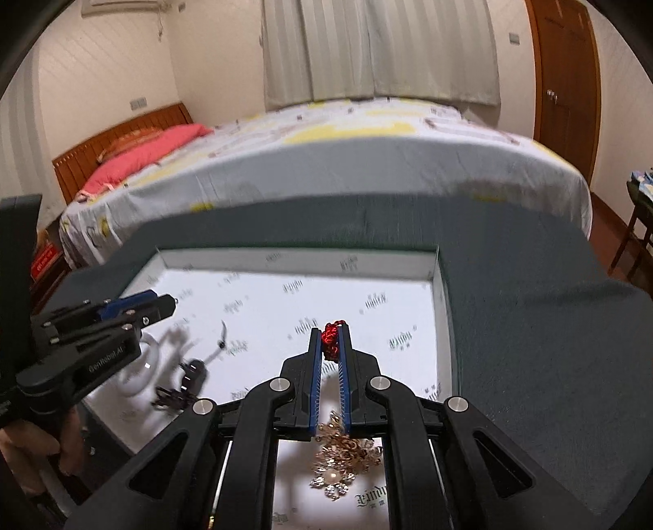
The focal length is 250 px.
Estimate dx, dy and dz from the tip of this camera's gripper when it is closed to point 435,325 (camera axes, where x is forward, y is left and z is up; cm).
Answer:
(4.4, -7.8, -0.3)

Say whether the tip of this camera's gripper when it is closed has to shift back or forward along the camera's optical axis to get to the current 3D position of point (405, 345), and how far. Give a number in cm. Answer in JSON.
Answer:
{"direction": "forward", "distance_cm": 3.8}

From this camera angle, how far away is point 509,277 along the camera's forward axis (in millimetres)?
199

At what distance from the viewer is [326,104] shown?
1.31 m

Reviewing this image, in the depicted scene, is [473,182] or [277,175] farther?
[277,175]

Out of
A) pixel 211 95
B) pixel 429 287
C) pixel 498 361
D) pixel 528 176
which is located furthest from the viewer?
pixel 211 95

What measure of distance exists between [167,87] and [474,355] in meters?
2.56

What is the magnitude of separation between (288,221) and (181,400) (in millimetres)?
279

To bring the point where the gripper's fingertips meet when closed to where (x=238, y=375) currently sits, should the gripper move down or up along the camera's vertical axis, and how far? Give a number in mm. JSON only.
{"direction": "down", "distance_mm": 39}

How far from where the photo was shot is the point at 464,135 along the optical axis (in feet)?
1.19

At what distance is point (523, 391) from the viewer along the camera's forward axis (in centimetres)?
11.9

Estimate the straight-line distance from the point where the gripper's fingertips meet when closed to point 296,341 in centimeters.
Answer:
6.2

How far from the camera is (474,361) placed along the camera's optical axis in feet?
0.48

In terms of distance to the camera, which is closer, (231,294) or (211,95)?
(231,294)

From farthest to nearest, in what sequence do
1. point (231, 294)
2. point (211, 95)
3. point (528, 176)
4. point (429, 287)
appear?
point (211, 95), point (528, 176), point (231, 294), point (429, 287)

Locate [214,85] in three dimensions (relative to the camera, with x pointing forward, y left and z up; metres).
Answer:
(1.463, 0.948, 1.548)

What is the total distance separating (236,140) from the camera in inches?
27.05

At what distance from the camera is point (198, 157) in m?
0.62

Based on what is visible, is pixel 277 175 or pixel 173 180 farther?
pixel 173 180

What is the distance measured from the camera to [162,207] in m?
0.53

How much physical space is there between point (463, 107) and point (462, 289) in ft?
5.79

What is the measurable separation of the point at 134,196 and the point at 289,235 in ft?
1.94

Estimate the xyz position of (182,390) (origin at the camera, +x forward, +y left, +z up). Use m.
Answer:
(0.145, 0.108, -0.085)

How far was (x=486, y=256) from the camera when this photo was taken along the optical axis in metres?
0.23

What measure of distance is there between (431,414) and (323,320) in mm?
135

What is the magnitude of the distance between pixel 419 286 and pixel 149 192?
691mm

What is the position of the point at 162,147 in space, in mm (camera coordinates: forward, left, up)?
(1030, 934, 701)
